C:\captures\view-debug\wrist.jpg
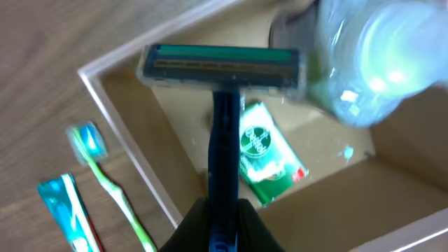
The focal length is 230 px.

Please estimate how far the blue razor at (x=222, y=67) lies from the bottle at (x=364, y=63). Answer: approx 2.7 inches
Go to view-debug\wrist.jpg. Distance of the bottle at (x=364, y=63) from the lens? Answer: Approximately 4.0 inches.
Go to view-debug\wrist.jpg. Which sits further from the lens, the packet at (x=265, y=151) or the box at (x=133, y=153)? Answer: The packet is farther.
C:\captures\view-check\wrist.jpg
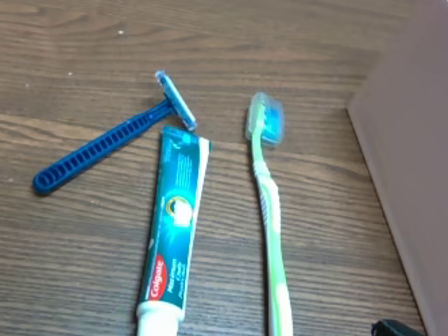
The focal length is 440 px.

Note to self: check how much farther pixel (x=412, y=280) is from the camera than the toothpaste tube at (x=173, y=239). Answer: 1.7 inches farther.
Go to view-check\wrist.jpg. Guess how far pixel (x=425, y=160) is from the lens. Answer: Approximately 10.5 inches.
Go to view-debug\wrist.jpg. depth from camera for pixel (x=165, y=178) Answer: I'd say 5.8 inches.
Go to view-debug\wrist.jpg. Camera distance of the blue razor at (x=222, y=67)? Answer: It's roughly 3.1 inches from the lens.
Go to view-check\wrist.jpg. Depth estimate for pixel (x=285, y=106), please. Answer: The camera is 13.2 inches from pixel (x=285, y=106).
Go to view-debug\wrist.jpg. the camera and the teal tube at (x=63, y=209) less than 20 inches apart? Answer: yes
